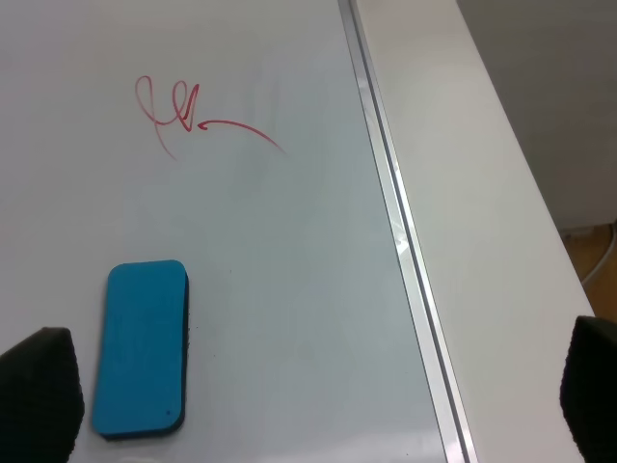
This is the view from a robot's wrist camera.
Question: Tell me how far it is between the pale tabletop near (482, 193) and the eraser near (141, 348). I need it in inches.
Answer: 12 inches

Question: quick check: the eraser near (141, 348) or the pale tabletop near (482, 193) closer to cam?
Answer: the eraser

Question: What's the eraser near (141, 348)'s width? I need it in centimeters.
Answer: 6 centimeters

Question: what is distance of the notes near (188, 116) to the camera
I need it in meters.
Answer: 0.53 meters

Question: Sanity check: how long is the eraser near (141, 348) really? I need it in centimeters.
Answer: 12 centimeters

